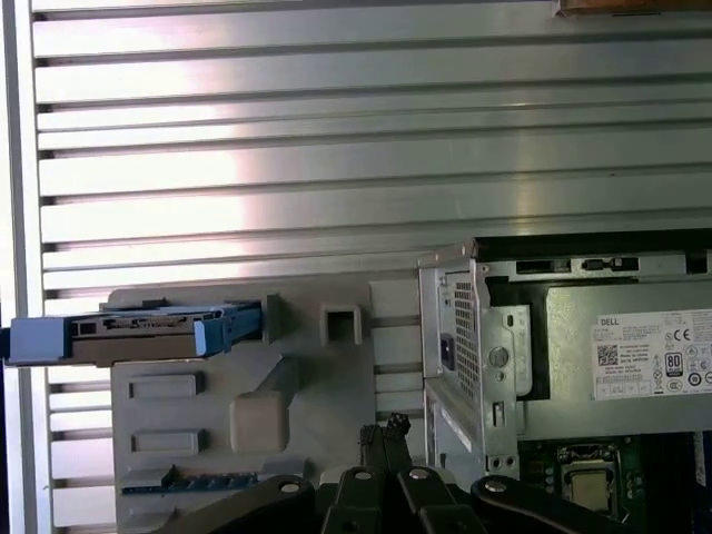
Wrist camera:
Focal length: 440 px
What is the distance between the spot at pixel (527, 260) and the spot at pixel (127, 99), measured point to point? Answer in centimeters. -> They're about 35.4 centimeters apart.
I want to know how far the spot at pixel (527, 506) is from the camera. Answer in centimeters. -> Close to 9.9 centimeters.
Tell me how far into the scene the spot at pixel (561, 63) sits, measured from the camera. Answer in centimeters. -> Approximately 38.3 centimeters.
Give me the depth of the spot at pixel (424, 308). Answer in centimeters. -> Roughly 36.6 centimeters from the viewpoint.
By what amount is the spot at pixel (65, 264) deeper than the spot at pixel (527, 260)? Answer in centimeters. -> 16.1 centimeters behind.
